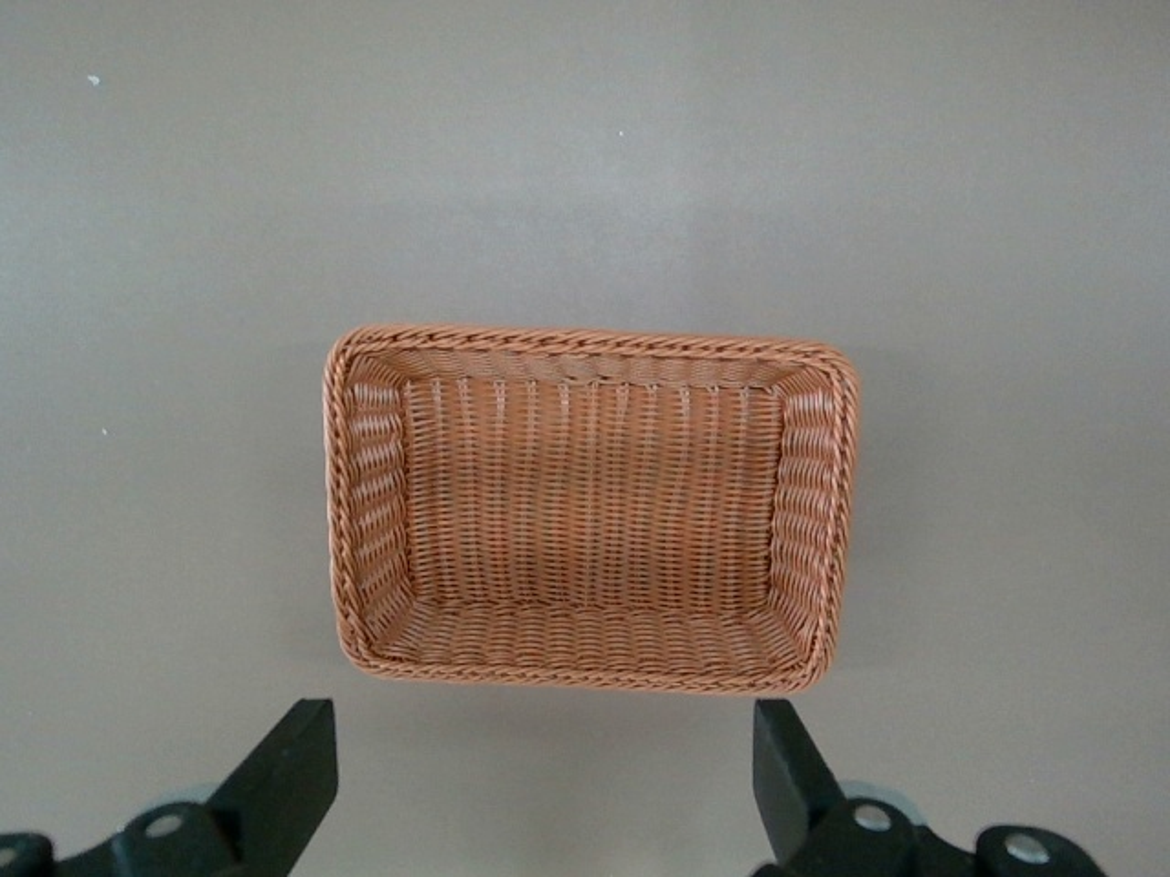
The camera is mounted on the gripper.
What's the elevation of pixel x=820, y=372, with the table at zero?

Its height is 5.9 centimetres.

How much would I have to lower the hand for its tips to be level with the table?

The tips are 36.5 centimetres up.

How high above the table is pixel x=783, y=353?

It's 6.2 centimetres up.

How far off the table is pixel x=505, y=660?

It's 5.1 centimetres up.

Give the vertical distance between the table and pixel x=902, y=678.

Its height is 0.0 centimetres.

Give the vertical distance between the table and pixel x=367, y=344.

It's 6.3 centimetres up.

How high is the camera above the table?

It's 51.5 centimetres up.

